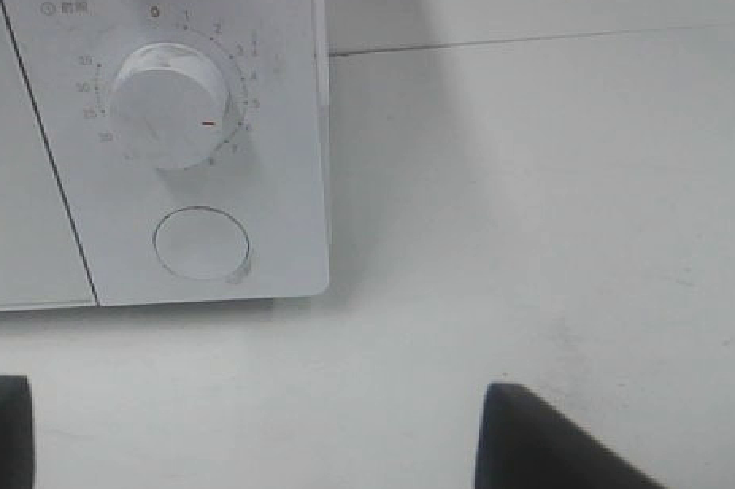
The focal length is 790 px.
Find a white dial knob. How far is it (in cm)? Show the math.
Pixel: (170, 91)
Endpoints: (169, 43), (169, 169)
Apparent size = 169 - 43 = 126 px
Real size: about 3.9 cm
Depth = focal length * real size / apparent size = 790 * 3.9 / 126 = 24.5 cm
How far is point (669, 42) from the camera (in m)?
0.467
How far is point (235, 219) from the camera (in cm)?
28.8
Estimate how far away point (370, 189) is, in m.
0.386
